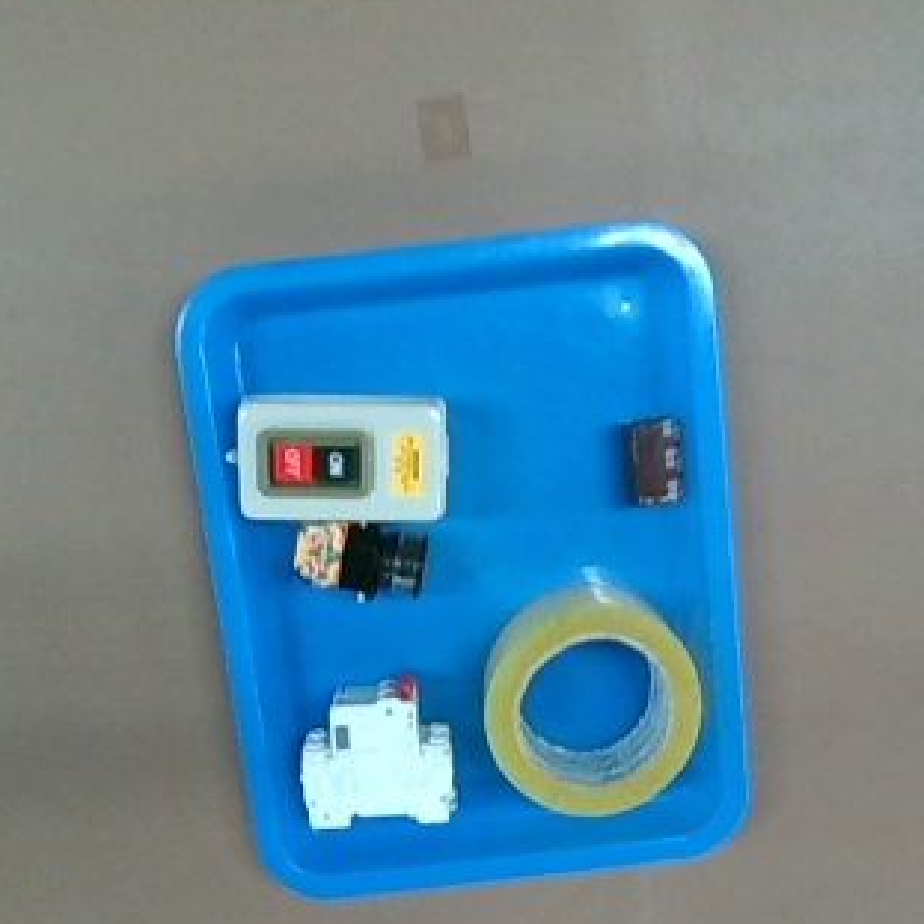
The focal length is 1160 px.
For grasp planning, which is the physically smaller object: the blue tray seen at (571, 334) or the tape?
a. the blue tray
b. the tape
b.
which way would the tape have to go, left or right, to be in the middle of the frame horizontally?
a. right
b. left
b.
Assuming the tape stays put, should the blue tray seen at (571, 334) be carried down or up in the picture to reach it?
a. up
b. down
b.
